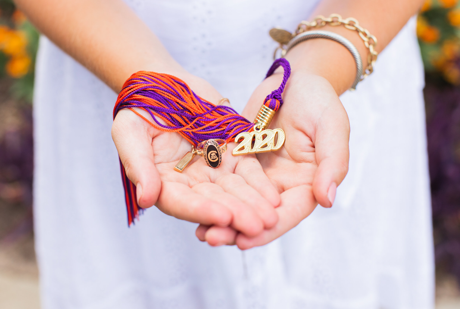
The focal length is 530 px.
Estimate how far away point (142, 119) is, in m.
0.376
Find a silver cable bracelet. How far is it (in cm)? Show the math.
Position in the image: (333, 38)
Edge pixels: (296, 35), (361, 63)
Apparent span = sqrt((361 - 296)**2 + (63 - 35)**2) = 71 px
Actual span ~ 5.6 cm
Depth = focal length * actual span / apparent span = 530 * 5.6 / 71 = 41.8 cm
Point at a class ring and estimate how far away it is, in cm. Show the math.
Position in the image: (211, 151)
Edge pixels: (192, 151), (225, 151)
Apparent span = 225 - 192 = 33 px
Actual span ~ 2.4 cm
Depth = focal length * actual span / apparent span = 530 * 2.4 / 33 = 38.5 cm
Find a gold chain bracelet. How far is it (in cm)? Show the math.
Position in the image: (331, 22)
Edge pixels: (270, 30), (376, 43)
Apparent span = sqrt((376 - 270)**2 + (43 - 30)**2) = 107 px
Actual span ~ 8.6 cm
Depth = focal length * actual span / apparent span = 530 * 8.6 / 107 = 42.6 cm
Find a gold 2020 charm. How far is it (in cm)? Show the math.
Position in the image: (260, 135)
Edge pixels: (233, 155), (274, 112)
Apparent span = sqrt((274 - 233)**2 + (155 - 112)**2) = 59 px
Actual span ~ 4.4 cm
Depth = focal length * actual span / apparent span = 530 * 4.4 / 59 = 39.5 cm
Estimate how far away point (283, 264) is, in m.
0.514
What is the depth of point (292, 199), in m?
0.339
